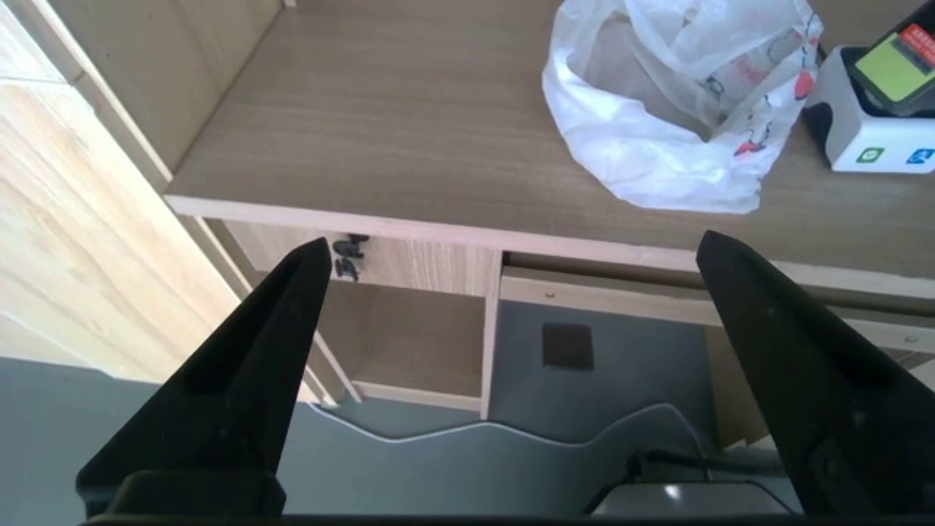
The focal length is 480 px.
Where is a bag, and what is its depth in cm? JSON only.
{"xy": [680, 78], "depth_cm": 53.0}
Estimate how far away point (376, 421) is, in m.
1.05
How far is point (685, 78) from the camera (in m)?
0.53
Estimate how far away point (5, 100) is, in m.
0.37
